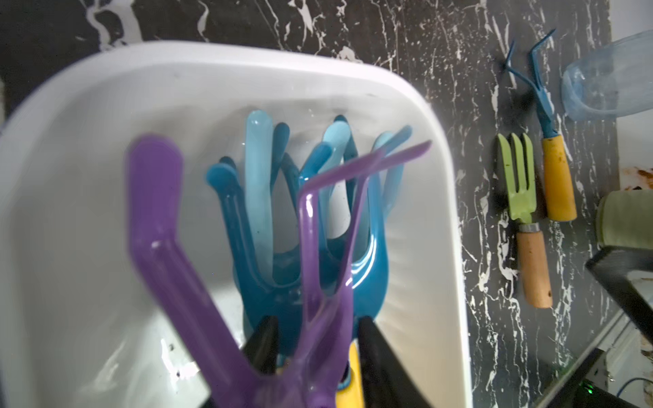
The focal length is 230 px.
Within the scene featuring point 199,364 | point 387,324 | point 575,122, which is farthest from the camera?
point 575,122

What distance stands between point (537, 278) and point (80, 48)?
400 mm

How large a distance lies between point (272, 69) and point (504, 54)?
0.296 metres

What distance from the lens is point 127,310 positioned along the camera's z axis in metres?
0.110

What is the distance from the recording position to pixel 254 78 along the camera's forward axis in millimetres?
89

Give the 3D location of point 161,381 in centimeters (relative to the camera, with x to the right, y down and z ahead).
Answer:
(-8.0, 8.7, 11.5)

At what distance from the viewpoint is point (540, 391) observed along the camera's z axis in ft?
0.953

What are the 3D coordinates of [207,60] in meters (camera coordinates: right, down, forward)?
(-0.036, -0.041, 0.073)

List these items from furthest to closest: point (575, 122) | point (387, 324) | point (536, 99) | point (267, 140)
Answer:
point (575, 122) > point (536, 99) > point (387, 324) > point (267, 140)

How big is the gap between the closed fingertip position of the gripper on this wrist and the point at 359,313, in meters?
0.020

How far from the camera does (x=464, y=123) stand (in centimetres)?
22.1

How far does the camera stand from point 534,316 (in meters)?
0.282

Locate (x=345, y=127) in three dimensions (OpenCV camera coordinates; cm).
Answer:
(1.4, -3.6, 12.0)

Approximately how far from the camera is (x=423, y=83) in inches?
7.76

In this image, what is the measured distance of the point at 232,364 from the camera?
0.066 m

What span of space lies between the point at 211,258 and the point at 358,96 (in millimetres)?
112

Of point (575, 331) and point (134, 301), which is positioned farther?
point (575, 331)

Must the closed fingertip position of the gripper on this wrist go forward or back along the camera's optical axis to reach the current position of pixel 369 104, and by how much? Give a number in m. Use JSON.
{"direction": "forward", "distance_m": 0.025}

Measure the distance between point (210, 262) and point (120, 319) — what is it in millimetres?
45

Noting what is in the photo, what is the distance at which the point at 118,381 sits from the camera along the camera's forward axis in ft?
0.355

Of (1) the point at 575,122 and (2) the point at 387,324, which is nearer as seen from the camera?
(2) the point at 387,324

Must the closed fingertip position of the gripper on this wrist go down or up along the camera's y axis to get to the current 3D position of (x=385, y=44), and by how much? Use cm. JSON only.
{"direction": "up", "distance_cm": 16.4}

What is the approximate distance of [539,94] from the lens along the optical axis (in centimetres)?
24.3

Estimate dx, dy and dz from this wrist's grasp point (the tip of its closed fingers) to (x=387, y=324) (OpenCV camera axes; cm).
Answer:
(5.2, 4.0, 7.9)

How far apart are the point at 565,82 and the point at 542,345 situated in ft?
1.072

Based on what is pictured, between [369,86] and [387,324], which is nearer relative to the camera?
[369,86]
